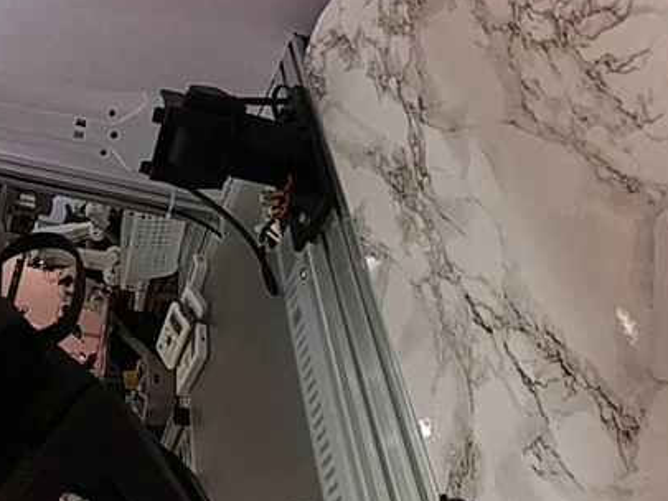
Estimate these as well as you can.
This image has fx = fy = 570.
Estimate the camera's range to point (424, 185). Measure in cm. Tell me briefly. Close to 34.5cm.
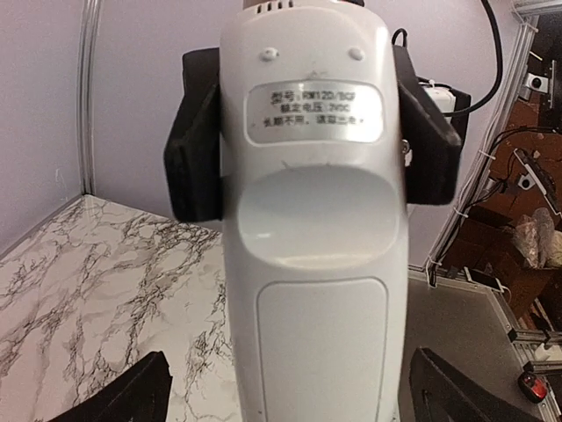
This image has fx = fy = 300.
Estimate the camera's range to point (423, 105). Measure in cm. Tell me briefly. Close to 7.1cm.
